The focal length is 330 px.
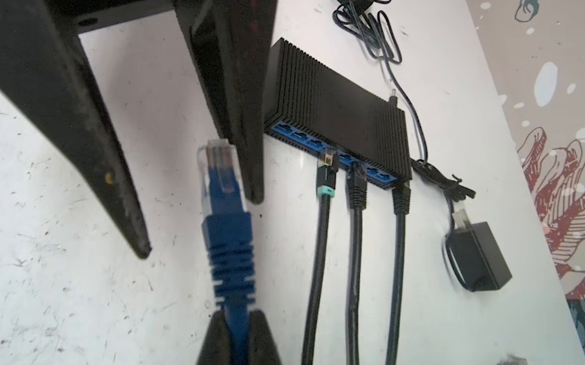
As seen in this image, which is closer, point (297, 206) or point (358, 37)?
point (297, 206)

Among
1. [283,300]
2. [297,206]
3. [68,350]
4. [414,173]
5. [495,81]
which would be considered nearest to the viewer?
[68,350]

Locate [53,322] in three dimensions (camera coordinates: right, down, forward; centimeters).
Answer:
(-10.6, 5.8, 13.7)

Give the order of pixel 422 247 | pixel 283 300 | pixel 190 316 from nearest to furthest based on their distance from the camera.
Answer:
pixel 190 316
pixel 283 300
pixel 422 247

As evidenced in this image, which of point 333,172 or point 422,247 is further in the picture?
point 422,247

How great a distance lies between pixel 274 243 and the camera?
8.78 inches

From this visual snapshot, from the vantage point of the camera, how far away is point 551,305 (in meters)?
0.430

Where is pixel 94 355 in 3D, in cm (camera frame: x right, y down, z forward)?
(-9.0, 7.3, 14.5)

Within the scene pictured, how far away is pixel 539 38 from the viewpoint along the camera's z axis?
1.873 ft

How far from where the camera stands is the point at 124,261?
16.2cm

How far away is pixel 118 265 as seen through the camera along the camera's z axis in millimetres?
159

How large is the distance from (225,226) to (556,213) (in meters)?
0.565

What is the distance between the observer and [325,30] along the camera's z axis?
0.331 metres

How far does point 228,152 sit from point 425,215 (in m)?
0.280

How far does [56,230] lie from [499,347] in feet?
1.219

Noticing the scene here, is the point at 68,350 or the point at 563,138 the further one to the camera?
the point at 563,138

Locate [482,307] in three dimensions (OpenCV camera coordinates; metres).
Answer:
(0.168, 0.103, 0.348)

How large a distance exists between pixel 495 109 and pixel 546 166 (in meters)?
0.102

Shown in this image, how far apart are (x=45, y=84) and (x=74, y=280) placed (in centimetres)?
11.6

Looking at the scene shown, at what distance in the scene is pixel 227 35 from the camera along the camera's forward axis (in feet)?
0.266

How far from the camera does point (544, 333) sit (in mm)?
402

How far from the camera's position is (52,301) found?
0.454 ft

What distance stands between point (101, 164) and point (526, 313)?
1.438ft
